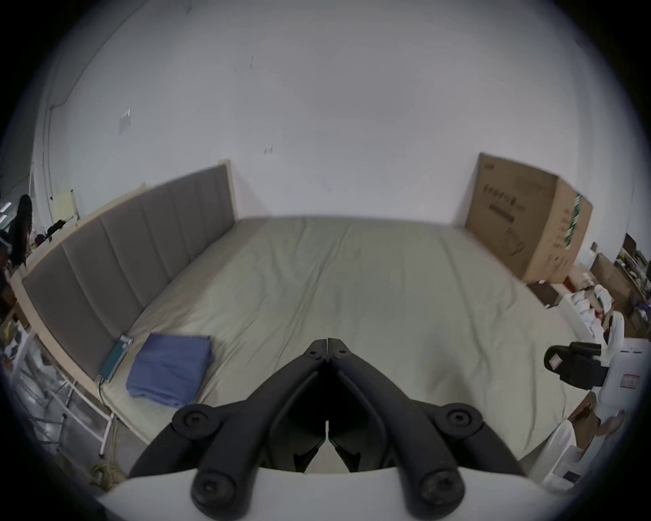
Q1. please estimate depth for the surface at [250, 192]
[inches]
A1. 42.4 in

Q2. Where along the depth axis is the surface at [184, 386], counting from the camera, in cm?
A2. 28.2 cm

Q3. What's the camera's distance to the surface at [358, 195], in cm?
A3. 104.9 cm

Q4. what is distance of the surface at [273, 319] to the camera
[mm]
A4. 469 mm

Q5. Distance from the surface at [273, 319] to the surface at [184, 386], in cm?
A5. 27.8 cm

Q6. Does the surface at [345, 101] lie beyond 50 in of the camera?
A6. No

